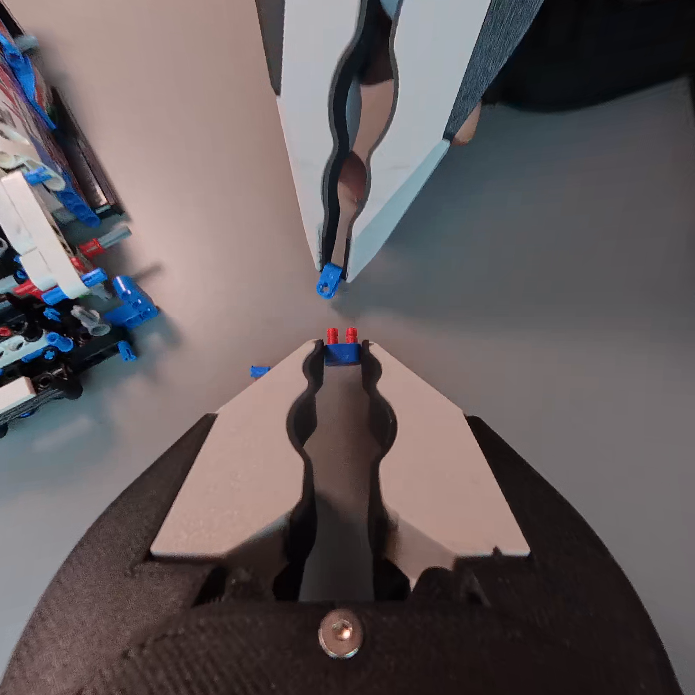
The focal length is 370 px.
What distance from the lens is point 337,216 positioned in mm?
161

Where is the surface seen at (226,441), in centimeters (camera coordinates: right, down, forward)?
(-2.9, 2.3, 8.4)

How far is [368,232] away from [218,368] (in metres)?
0.088

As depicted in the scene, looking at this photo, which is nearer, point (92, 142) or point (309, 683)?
point (309, 683)

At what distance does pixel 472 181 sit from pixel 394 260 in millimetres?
63

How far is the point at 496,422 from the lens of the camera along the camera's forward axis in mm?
155

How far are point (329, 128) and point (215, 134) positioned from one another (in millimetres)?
111

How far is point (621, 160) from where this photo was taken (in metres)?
0.206

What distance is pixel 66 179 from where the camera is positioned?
17.7cm

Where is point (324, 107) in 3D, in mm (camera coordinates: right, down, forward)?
(-9, -82, 137)

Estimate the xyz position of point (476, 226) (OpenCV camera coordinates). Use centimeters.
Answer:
(6.4, -5.9, 19.3)

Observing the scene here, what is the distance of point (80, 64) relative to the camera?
24.2 centimetres

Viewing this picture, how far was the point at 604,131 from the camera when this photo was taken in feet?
0.702

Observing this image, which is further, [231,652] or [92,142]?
[92,142]

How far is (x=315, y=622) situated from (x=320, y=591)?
100mm

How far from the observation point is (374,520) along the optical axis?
76 millimetres

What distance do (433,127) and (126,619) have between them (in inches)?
5.96

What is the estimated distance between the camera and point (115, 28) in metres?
0.253

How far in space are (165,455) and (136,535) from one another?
0.020 meters

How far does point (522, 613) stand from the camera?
5.3 centimetres
